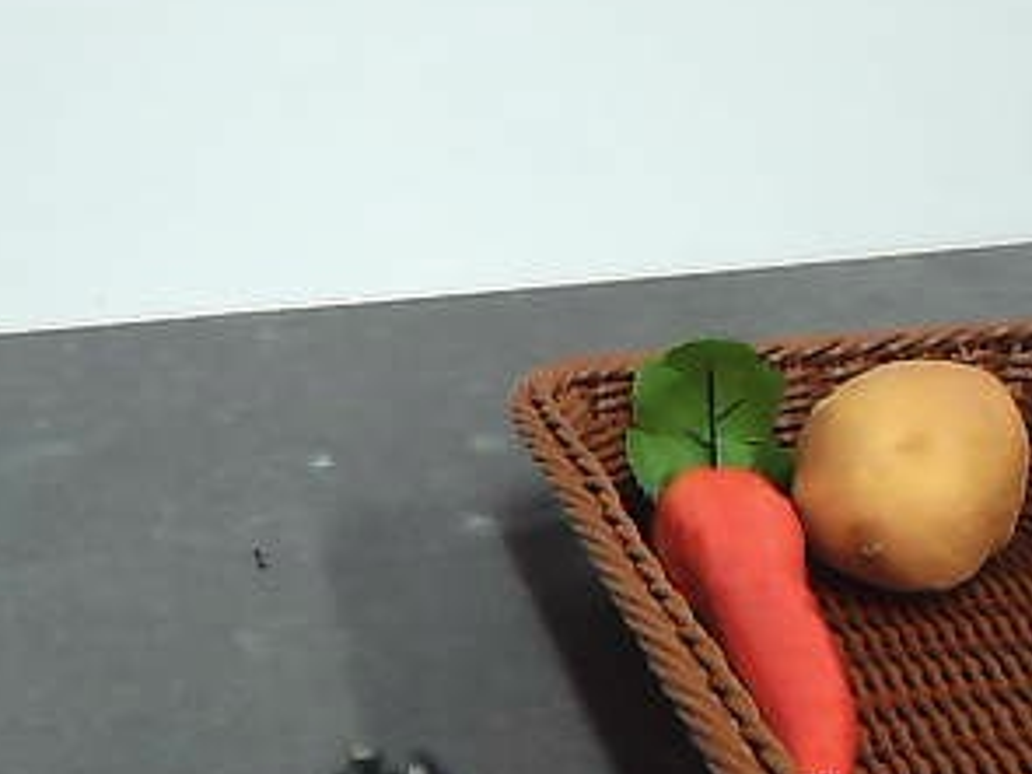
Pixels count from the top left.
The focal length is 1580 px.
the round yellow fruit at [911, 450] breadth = 6.3 centimetres
